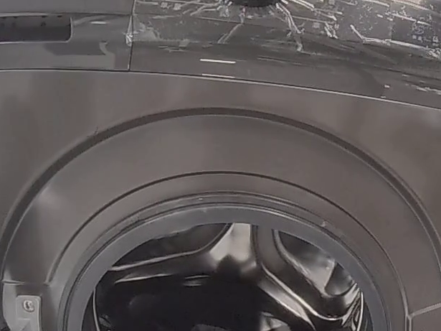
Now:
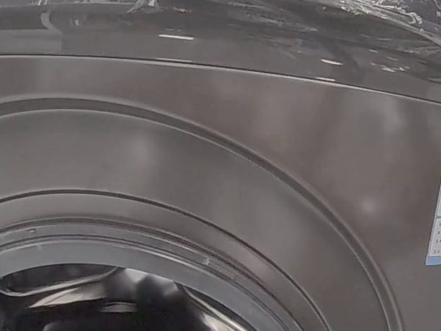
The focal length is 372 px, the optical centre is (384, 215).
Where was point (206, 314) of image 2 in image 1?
[275, 290]
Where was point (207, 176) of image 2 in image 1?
[328, 165]
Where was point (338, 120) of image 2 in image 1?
[416, 129]
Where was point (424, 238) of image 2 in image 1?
out of view
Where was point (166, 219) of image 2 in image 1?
[297, 194]
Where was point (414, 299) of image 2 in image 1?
out of view
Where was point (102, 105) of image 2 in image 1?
[261, 114]
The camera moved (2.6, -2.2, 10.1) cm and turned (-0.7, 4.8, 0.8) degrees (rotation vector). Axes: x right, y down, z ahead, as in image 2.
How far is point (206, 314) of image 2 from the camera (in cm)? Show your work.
Match in image 1: (275, 290)
Lens distortion: too large to triangulate
Depth by eye ≈ 50.5 cm
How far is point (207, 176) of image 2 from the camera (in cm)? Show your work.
Match in image 1: (328, 165)
Lens distortion: too large to triangulate
Depth by eye ≈ 19.1 cm
